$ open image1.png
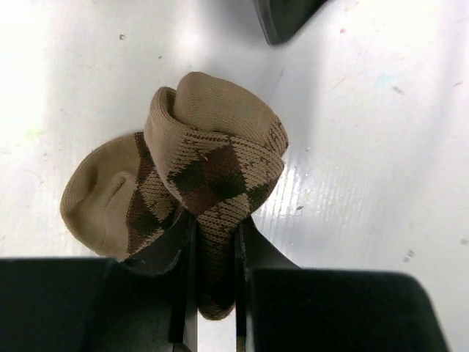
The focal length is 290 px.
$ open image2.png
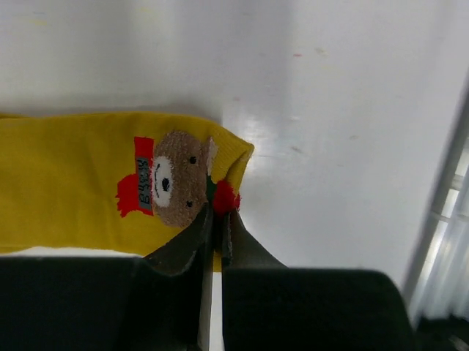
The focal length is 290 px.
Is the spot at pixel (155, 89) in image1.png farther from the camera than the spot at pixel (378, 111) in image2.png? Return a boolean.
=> false
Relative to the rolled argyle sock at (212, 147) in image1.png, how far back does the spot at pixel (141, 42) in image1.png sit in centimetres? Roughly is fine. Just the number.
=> 5
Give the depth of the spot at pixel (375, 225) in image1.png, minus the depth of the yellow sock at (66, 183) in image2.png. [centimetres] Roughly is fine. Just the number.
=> 4
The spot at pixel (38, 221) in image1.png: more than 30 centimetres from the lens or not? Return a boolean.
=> false
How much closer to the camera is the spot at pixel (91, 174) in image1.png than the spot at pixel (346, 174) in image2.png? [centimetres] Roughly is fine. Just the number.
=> 5
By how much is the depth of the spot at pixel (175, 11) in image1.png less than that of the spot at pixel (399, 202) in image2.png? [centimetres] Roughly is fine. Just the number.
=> 6
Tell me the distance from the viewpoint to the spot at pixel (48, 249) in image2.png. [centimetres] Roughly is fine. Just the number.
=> 17
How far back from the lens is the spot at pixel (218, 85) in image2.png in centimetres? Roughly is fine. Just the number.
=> 16
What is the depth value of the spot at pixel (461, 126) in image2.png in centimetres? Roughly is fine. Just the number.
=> 20
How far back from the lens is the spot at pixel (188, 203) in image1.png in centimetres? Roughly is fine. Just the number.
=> 11
